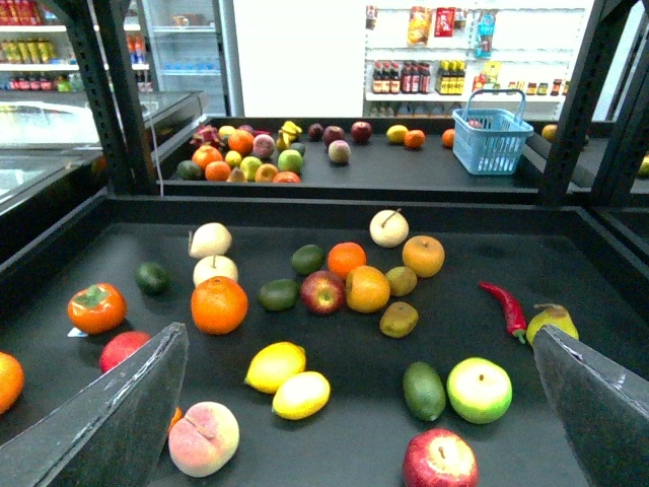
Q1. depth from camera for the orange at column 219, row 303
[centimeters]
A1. 66.2 cm

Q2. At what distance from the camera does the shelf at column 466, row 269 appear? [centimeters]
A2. 87.2 cm

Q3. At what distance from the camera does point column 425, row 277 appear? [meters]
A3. 0.843 m

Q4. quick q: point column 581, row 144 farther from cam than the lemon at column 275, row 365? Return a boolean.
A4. true

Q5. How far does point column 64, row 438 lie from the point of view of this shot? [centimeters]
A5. 6.2 cm

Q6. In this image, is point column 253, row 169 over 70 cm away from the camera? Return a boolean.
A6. true

